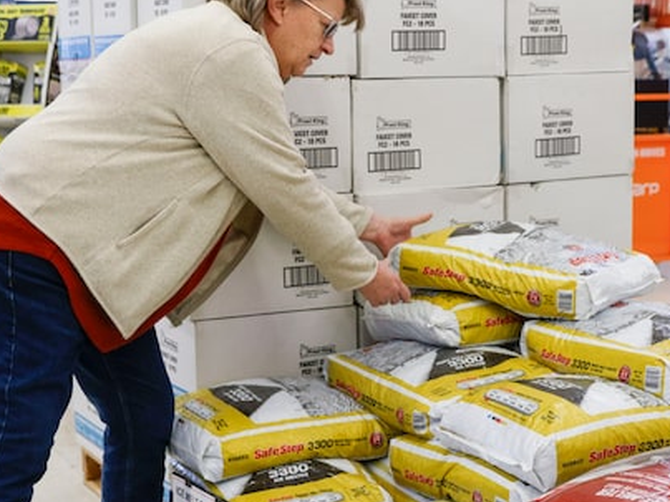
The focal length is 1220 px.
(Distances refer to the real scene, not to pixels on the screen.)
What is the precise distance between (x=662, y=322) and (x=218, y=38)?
1.09 metres

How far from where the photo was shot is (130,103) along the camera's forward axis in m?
2.32

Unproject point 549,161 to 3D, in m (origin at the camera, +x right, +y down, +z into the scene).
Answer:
(0.58, -0.24, 3.31)

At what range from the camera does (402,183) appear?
10.2 ft

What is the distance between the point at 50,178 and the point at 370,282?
2.17 feet

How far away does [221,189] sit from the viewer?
238 cm

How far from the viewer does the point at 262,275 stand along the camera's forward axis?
117 inches

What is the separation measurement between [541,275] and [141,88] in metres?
0.93

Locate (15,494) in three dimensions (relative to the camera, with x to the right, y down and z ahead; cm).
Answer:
(-61, 47, 237)

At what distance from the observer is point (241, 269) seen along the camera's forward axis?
116 inches

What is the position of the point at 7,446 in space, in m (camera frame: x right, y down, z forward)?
(-0.61, 0.37, 2.33)

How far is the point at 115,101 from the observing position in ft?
7.64

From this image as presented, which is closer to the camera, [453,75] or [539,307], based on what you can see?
[539,307]

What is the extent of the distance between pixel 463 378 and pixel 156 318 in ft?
2.23

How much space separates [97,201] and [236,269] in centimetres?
68

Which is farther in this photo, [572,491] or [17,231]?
[17,231]

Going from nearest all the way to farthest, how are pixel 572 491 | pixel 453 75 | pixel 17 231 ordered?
pixel 572 491, pixel 17 231, pixel 453 75

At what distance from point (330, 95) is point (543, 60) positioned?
649 millimetres

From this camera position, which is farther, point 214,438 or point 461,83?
point 461,83

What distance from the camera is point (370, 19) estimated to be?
3016 mm

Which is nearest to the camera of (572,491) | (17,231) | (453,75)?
(572,491)

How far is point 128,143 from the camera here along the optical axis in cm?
231

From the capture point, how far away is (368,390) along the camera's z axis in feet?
9.13
